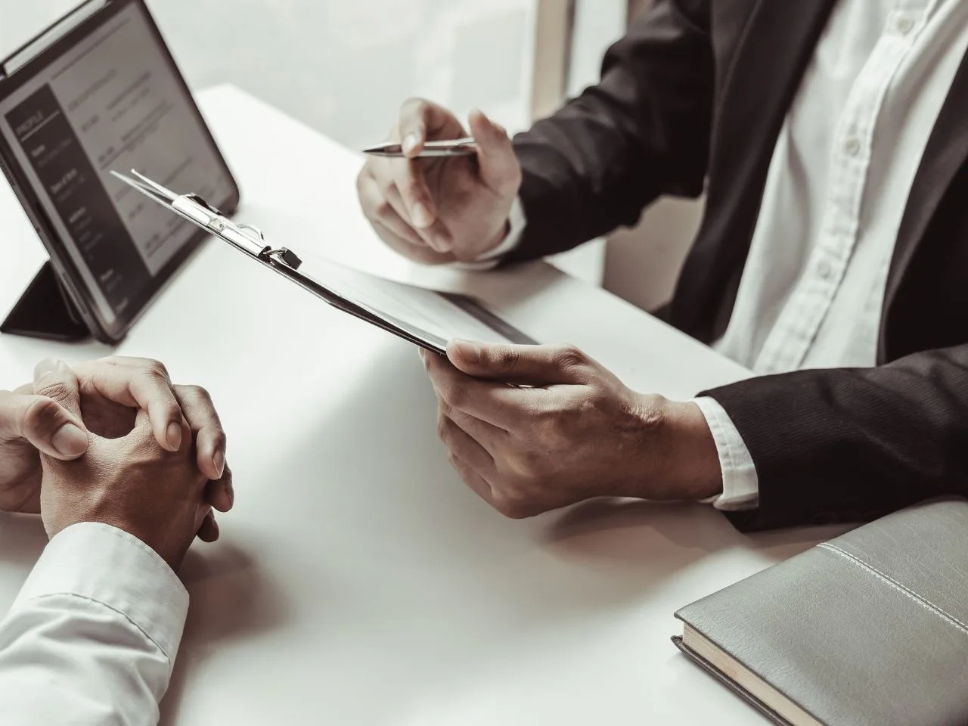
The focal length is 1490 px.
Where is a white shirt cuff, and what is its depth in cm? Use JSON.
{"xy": [112, 579], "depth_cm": 86.8}
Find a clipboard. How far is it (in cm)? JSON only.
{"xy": [316, 284], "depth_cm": 87.0}
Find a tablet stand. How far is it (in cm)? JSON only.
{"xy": [46, 311], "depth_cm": 111.7}
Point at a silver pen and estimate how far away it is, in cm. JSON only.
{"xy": [428, 148], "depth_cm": 113.1}
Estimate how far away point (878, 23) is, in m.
1.187
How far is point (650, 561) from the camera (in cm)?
94.1
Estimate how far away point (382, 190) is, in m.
1.175
